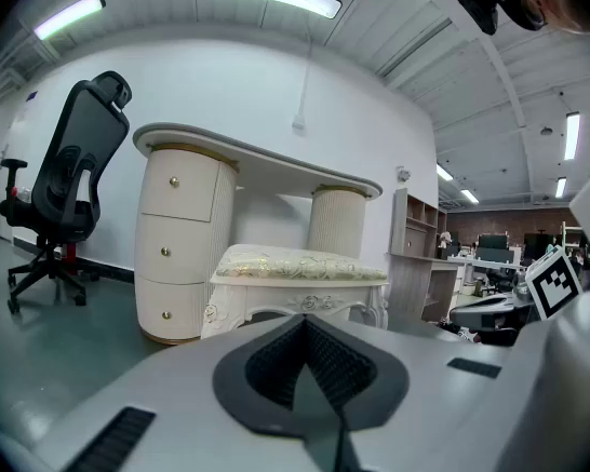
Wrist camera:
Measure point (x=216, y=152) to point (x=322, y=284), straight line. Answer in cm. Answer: 52.8 cm
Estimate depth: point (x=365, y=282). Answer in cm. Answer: 30.6 cm
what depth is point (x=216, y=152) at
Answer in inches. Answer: 19.3 in
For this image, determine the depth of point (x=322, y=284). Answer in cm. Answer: 27.4 cm
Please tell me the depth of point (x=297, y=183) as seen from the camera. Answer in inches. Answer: 28.8 in
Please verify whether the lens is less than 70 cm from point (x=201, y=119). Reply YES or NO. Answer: NO
